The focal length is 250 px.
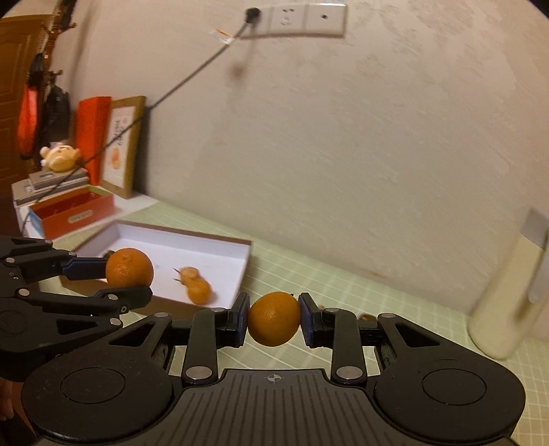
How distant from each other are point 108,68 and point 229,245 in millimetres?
1033

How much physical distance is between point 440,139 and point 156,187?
2.683 ft

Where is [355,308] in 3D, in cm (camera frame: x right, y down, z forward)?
(14.4, 12.6, 42.7)

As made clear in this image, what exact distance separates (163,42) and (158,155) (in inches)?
15.70

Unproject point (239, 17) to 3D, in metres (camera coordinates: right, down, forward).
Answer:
(-0.088, -0.553, 0.466)

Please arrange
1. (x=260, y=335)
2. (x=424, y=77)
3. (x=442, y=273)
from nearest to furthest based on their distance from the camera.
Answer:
(x=260, y=335), (x=424, y=77), (x=442, y=273)

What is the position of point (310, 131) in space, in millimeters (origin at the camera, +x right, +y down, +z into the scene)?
(75, -220, 502)

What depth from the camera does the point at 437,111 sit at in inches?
14.30

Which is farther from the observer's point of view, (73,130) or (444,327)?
(73,130)

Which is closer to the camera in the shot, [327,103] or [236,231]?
[327,103]

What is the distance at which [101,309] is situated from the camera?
0.415ft

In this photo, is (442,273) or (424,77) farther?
(442,273)

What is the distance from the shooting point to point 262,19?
0.437m

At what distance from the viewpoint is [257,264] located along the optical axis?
1.698ft

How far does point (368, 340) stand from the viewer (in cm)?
8.6

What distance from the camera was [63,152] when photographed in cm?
75.2

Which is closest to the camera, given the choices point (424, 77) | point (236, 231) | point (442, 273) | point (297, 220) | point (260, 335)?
point (260, 335)

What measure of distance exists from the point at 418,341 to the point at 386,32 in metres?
0.544

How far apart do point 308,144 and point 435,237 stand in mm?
326

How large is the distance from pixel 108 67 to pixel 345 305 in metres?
1.272

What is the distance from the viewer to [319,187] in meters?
0.534

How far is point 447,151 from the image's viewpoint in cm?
38.0

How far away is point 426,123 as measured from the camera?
0.383 meters
